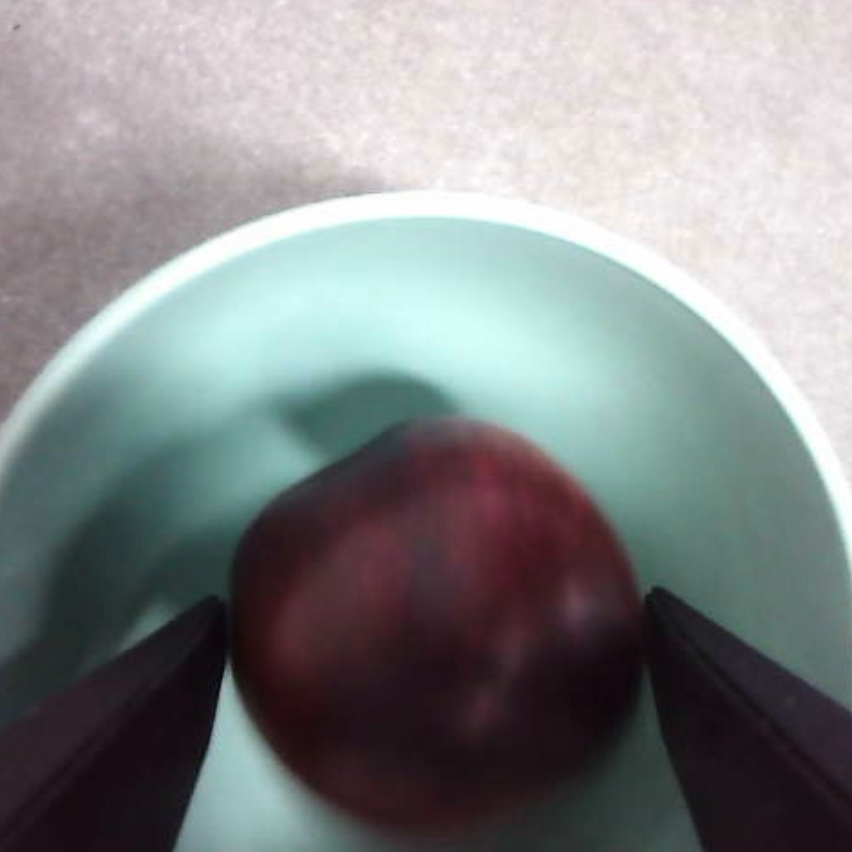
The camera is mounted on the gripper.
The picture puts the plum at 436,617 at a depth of 98mm.
